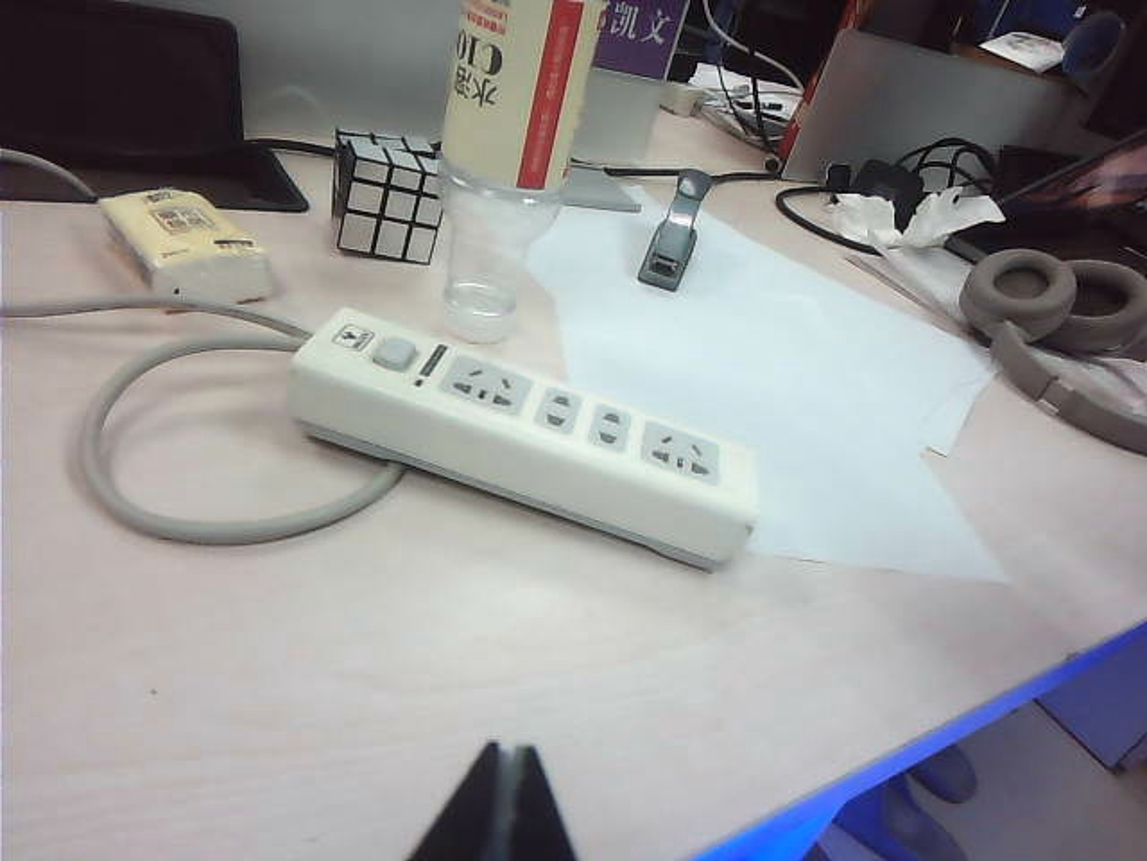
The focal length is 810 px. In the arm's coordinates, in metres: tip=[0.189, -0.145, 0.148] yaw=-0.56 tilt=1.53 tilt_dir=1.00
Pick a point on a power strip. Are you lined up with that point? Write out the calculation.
Power strip: at (518, 427)
Going straight down, the gripper lands: below the image
Gap right in the image ≈ -0.003 m
Gap up in the image ≈ 0.216 m
Image right, in the arm's axes = (cos(yaw), sin(yaw)) = (cos(-0.56), sin(-0.56)) = (0.847, -0.531)
Image up, in the arm's axes = (-sin(yaw), cos(yaw)) = (0.531, 0.847)
Move = gap right · image right + gap up · image up = -0.003 · (0.847, -0.531) + 0.216 · (0.531, 0.847) = (0.112, 0.185) m
Target = tip + move = (0.189, -0.145) + (0.112, 0.185) = (0.301, 0.040) m
Length of the move = √(0.112² + 0.185²) = 0.216 m
Lined up (within 0.02 m)? 0.216 ≥ 0.02, so no
